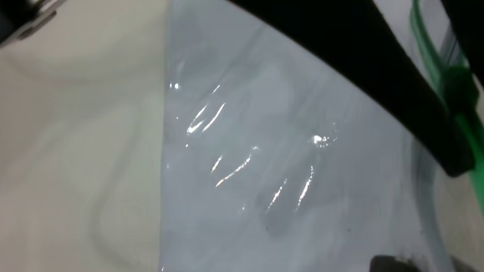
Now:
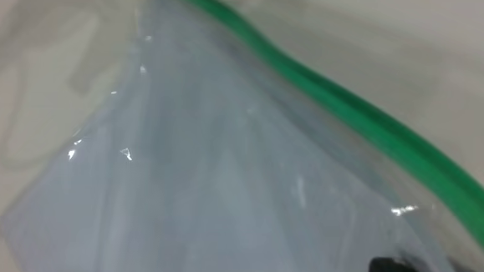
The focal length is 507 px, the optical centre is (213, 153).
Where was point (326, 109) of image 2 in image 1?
out of view
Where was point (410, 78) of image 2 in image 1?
out of view
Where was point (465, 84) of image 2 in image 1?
out of view
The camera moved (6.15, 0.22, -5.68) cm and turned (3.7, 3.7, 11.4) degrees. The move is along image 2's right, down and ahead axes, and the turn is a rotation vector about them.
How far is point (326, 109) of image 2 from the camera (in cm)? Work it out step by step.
In image 1: out of view, so can't triangulate
Depth ≈ 29.6 cm
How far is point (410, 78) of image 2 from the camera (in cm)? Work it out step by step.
In image 1: out of view, so can't triangulate
Depth ≈ 28.4 cm
